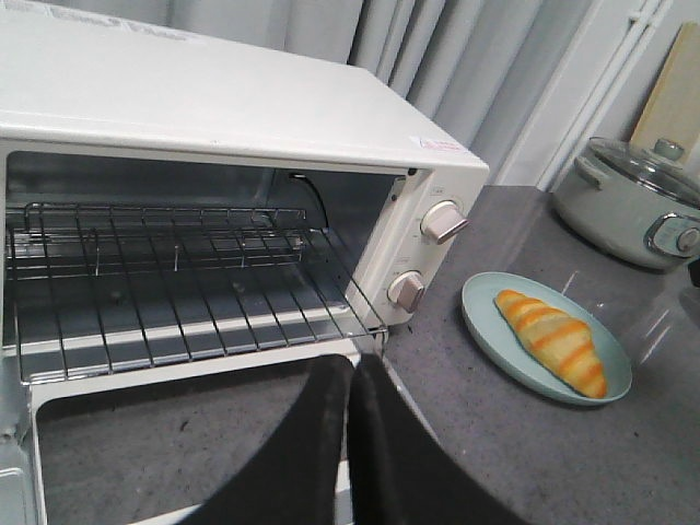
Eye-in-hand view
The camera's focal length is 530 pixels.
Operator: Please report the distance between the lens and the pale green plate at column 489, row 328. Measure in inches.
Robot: 22.9 inches.
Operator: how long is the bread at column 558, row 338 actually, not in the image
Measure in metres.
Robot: 0.140 metres.
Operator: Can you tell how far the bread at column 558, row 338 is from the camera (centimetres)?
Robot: 55.8 centimetres.
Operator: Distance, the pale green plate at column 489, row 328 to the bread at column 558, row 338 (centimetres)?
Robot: 6.9 centimetres.
